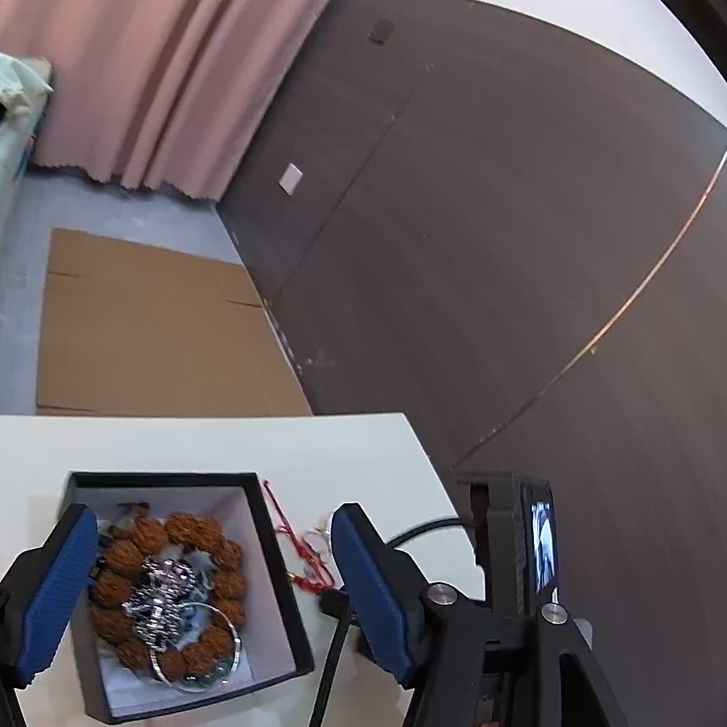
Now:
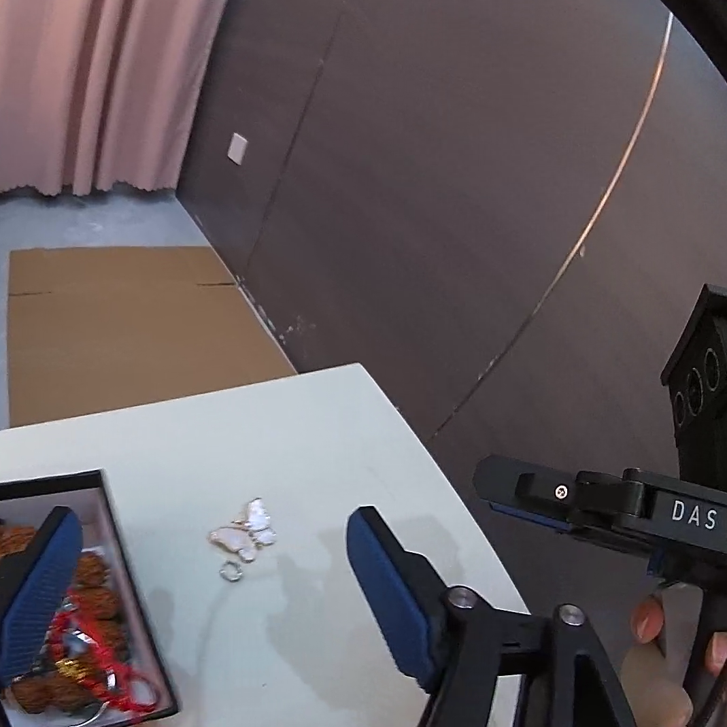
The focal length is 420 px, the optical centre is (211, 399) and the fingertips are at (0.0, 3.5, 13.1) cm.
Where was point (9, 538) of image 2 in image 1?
[157, 521]
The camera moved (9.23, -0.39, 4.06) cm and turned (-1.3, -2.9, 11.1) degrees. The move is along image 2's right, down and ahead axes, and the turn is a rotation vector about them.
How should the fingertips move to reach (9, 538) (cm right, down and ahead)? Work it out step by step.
In image 1: (157, 521)
Lens distortion: too large to triangulate
Depth: about 16.8 cm
Right of the camera: about -9.2 cm
Down from the camera: about 6.3 cm
From the fingertips = (right, down, depth) - fingertips = (-9.2, 6.3, 16.8) - (0.0, 3.5, 13.1) = (-9.2, 2.8, 3.7) cm
Between the fingers? no
